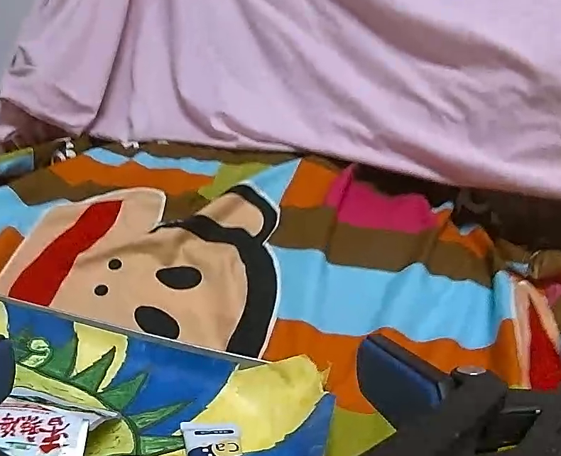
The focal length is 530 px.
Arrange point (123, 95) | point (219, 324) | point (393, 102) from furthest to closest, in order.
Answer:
1. point (123, 95)
2. point (393, 102)
3. point (219, 324)

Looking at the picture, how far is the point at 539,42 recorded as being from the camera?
0.557m

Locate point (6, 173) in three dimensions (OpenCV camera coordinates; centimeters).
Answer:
(-39.6, -7.9, 69.5)

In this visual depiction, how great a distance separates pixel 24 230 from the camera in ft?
1.845

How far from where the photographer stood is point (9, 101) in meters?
0.786

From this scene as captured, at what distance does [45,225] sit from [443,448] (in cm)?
57.7

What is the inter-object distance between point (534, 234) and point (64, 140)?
754 mm

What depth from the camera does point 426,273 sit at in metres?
0.532

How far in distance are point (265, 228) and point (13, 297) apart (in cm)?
28.2

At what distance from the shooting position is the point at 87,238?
0.554 m

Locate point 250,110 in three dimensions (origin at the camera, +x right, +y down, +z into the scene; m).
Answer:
(-0.041, -0.168, 0.750)

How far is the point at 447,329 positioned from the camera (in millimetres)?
490

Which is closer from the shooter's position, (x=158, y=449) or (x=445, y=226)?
(x=158, y=449)

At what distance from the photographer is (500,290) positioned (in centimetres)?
50.5

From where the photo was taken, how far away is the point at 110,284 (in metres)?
0.515

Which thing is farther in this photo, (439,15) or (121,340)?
(439,15)

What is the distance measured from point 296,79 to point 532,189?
364mm

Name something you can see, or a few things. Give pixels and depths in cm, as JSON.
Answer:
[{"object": "painted box", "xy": [108, 361], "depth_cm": 43.5}]
